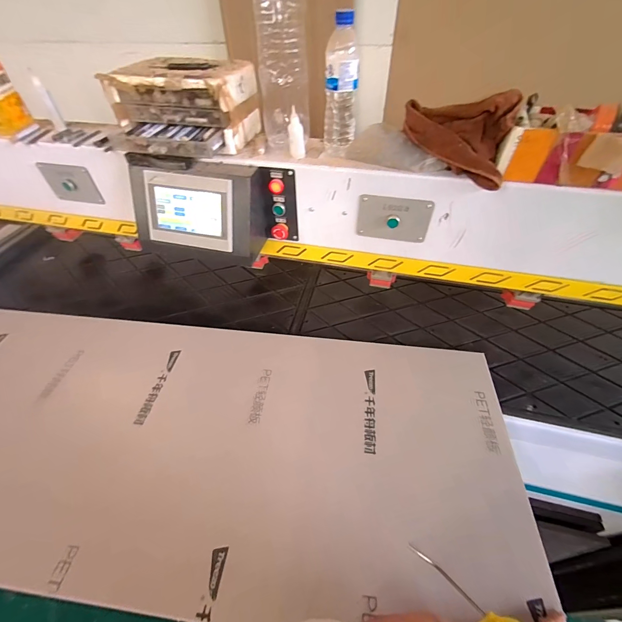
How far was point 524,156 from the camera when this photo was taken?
21.13 inches

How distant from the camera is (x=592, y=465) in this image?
2.719 ft

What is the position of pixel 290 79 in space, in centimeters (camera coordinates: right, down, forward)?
(-4.0, -44.0, 59.1)

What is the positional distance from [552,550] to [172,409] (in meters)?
1.130

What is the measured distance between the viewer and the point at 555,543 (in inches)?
34.73

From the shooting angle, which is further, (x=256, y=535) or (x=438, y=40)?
(x=438, y=40)

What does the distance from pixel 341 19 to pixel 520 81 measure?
80.4cm

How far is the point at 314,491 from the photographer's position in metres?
0.680

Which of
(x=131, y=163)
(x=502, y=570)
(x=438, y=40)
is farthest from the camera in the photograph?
(x=438, y=40)

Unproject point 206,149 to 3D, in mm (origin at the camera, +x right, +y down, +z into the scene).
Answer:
(-207, -319, 614)

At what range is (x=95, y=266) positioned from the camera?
1196 mm

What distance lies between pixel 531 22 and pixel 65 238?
1.673 m

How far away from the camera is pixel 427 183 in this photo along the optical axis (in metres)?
0.597

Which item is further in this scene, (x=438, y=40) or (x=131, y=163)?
(x=438, y=40)

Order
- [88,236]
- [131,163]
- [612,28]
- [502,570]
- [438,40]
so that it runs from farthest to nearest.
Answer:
[88,236], [438,40], [612,28], [131,163], [502,570]

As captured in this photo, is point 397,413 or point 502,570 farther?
point 397,413

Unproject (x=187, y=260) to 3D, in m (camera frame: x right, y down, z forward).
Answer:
(-0.477, -0.193, 1.198)

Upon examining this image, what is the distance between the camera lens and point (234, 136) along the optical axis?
64.8cm

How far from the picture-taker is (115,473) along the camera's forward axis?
2.183 ft

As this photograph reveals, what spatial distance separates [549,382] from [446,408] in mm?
311

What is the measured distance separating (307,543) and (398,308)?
677 millimetres

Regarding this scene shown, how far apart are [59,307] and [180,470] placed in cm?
75.0

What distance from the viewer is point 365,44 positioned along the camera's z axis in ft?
4.610
